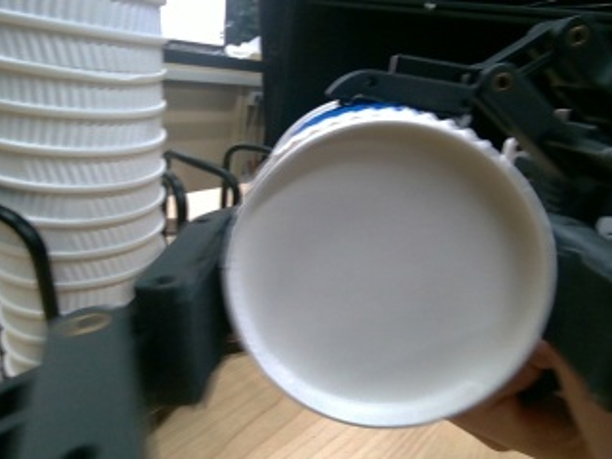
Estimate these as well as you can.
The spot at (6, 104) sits 16.3 cm from the camera.
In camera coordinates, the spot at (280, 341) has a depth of 9.3 cm.
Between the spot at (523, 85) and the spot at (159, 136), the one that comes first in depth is the spot at (523, 85).
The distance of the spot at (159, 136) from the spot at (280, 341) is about 14.7 cm.
